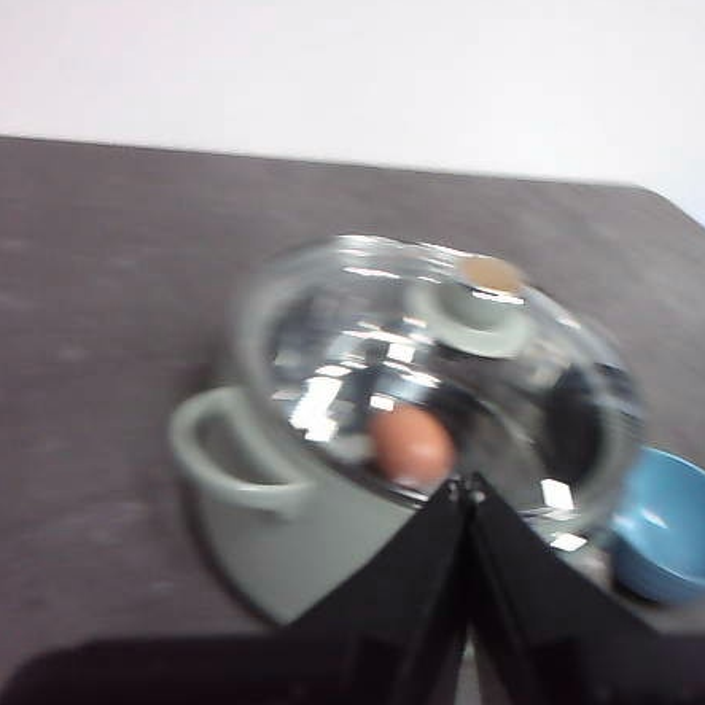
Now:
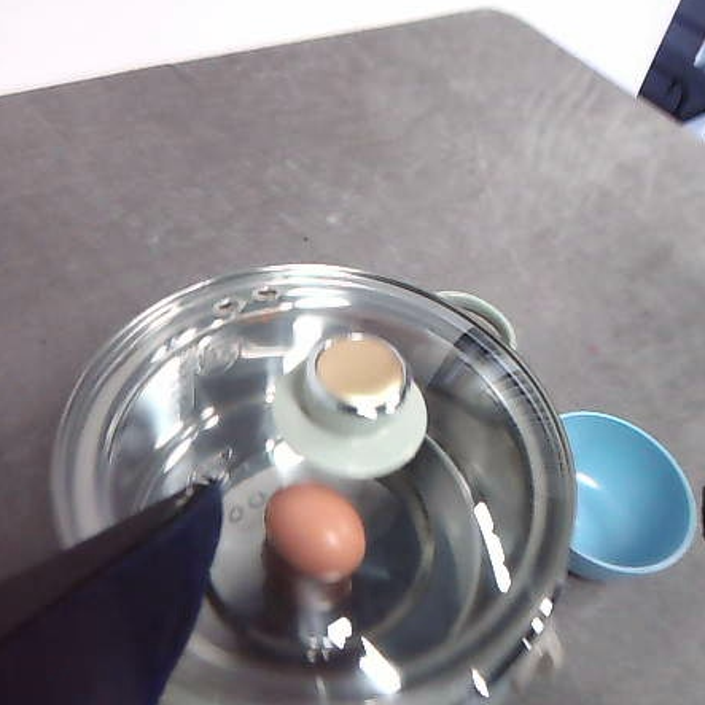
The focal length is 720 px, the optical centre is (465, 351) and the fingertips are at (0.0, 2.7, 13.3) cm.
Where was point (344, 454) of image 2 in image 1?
[461, 335]
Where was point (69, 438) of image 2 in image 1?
[254, 284]
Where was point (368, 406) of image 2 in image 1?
[491, 296]
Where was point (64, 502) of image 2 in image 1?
[239, 319]
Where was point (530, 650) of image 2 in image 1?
[581, 551]
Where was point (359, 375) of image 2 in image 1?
[488, 279]
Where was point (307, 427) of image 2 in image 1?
[439, 314]
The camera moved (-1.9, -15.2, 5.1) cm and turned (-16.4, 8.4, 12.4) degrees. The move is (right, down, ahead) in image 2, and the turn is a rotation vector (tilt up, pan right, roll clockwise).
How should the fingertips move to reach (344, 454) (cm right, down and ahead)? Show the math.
In image 1: (461, 335)
Lens distortion: small
With the camera's turn undone = (461, 335) rotated by (16.4, -8.4, -12.4) degrees = (325, 135)
Parallax in y = 135 - 454 = -319 px
Pixels from centre = 135 - 351 = -216 px
Depth = (focal length * move down - pixels from centre * move ahead) / parallax = (720 * (-15.2) - (-216) * 5.1) / (-319) = (-10944 - (-1101.6)) / (-319) = -9842.4 / (-319) = 30.9 cm
Right of the camera = (x - centre x) * depth / focal length = (344 - 465) * 30.9 / 720 = -5.2 cm
Down from the camera = (y - centre y) * depth / focal length = (454 - 351) * 30.9 / 720 = 4.4 cm
From the fingertips = (right, down, depth) - fingertips = (-5.2, 4.4, 30.9) - (0.0, 2.7, 13.3) = (-5.2, 1.7, 17.6) cm
Between the fingers? no
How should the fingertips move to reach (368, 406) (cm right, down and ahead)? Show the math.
In image 1: (491, 296)
Lens distortion: small
With the camera's turn undone = (491, 296) rotated by (16.4, -8.4, -12.4) degrees = (346, 85)
Parallax in y = 85 - 406 = -321 px
Pixels from centre = 85 - 351 = -266 px
Depth = (focal length * move down - pixels from centre * move ahead) / parallax = (720 * (-15.2) - (-266) * 5.1) / (-321) = (-10944 - (-1356.6)) / (-321) = -9587.4 / (-321) = 29.9 cm
Right of the camera = (x - centre x) * depth / focal length = (368 - 465) * 29.9 / 720 = -4.0 cm
Down from the camera = (y - centre y) * depth / focal length = (406 - 351) * 29.9 / 720 = 2.3 cm
From the fingertips = (right, down, depth) - fingertips = (-4.0, 2.3, 29.9) - (0.0, 2.7, 13.3) = (-4.0, -0.4, 16.6) cm
Between the fingers? no
